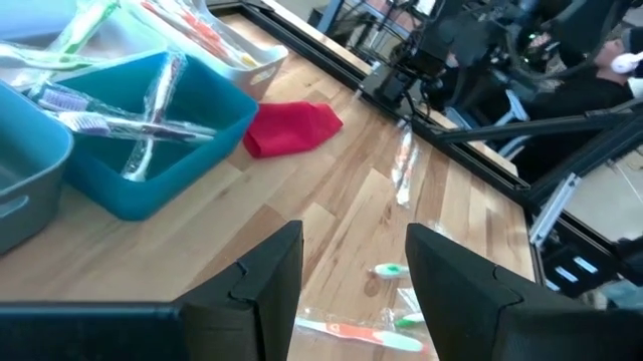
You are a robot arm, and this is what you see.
**Question:** how far away is the point at (362, 346) from the camera in this shot
(in millimetres)
**Answer:** 309 millimeters

**Question:** Depth to the teal bin located at (161, 130), please. (in millimetres)
**Answer:** 308 millimeters

**Question:** Determine whether the point at (350, 121) is located at a distance greater than 900 millimeters from the camera.
**Answer:** No

**Question:** More than 1000 millimeters between the camera and the point at (354, 165)?
**Answer:** No

**Question:** does the camera sit more than 400 millimeters from the point at (446, 132)
**Answer:** Yes

**Question:** Which sits further from the lens, the point at (445, 163) or the point at (588, 209)?
**Answer:** The point at (588, 209)

